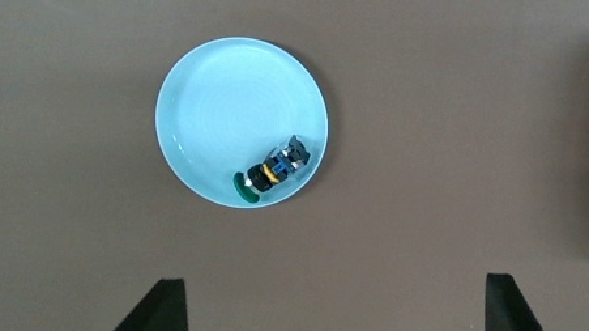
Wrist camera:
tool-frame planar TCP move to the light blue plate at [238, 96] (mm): left: 133 and up: 27
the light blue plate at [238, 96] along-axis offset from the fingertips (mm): 384
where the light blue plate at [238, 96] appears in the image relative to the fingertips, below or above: above
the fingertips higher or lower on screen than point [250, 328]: higher
